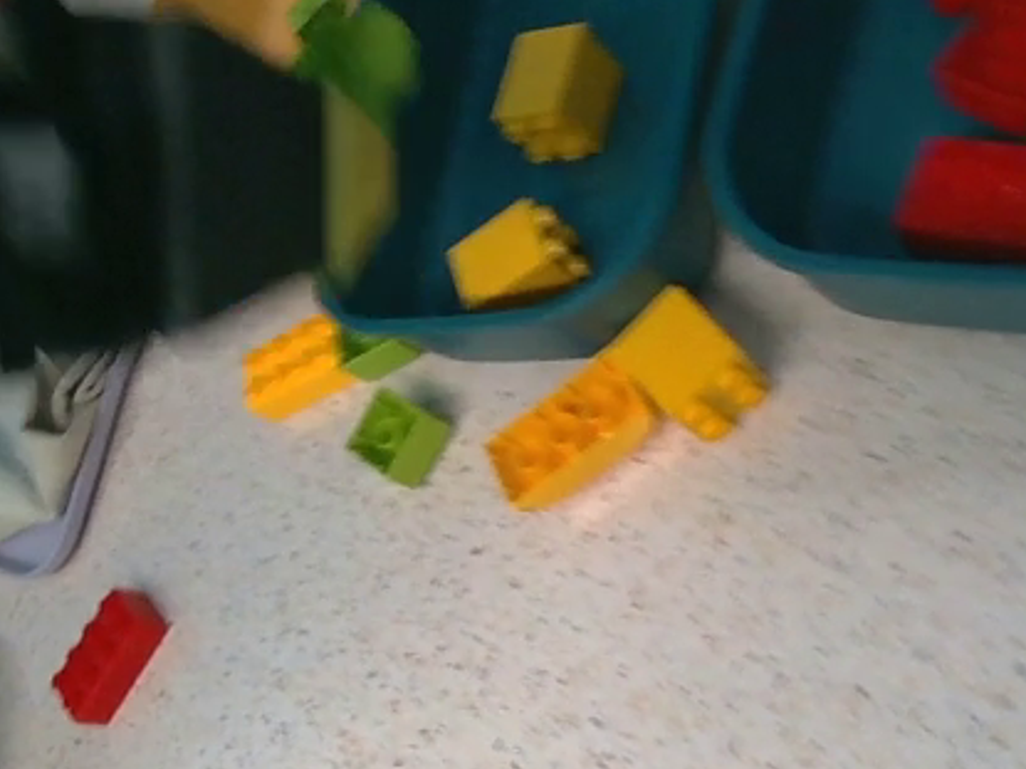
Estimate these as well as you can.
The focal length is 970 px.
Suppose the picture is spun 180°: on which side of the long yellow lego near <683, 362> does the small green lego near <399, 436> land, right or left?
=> right
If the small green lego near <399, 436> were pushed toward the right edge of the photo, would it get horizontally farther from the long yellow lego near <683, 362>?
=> no
